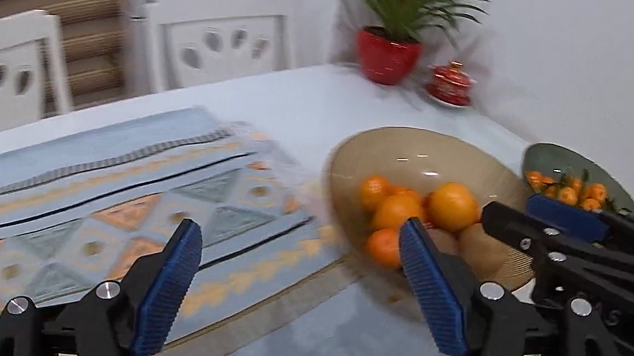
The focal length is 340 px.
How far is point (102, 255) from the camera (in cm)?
27.8
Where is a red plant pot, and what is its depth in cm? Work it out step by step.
Pixel: (384, 60)
Endpoints: (357, 50), (413, 67)
Span in the image = √((413 − 357)² + (67 − 50)²) = 59 px
Actual span ≈ 13.5 cm
Distance = focal length × actual span ÷ span in the image = 340 × 13.5 ÷ 59 = 77.8 cm
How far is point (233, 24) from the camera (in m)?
0.737
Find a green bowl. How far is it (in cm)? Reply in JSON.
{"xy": [548, 159], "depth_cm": 46.4}
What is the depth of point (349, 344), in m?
0.241
